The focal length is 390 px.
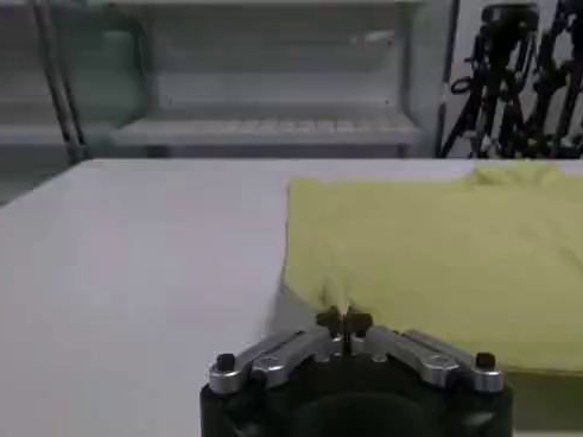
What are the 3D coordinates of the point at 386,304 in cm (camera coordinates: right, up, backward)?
(8.0, -7.2, -32.2)

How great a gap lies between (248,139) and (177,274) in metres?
0.78

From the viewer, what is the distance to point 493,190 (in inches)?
21.09

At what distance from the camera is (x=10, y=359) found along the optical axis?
292 millimetres

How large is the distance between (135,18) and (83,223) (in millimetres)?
1114

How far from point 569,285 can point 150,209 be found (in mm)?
476

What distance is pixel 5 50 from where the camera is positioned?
1435mm

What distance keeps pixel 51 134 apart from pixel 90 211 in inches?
29.40

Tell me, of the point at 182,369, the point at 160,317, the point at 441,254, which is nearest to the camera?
the point at 182,369

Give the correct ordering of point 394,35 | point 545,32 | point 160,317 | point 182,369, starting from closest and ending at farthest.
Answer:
point 182,369 < point 160,317 < point 545,32 < point 394,35

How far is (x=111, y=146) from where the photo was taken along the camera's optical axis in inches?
46.72

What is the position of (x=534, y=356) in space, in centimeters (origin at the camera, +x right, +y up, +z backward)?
(16.9, -9.6, -25.7)

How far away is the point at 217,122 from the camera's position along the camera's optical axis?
121.1cm

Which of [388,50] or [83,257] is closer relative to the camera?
[83,257]

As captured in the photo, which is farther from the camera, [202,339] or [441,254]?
[441,254]

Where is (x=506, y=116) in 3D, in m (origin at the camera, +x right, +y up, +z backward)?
(0.617, 0.291, -1.081)

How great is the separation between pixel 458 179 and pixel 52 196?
589 mm

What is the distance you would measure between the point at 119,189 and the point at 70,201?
6.4cm

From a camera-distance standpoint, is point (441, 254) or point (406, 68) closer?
point (441, 254)

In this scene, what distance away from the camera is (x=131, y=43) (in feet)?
4.42

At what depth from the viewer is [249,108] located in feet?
4.53

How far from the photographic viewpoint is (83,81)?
107.6cm

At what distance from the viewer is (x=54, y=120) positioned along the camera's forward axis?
1235 mm
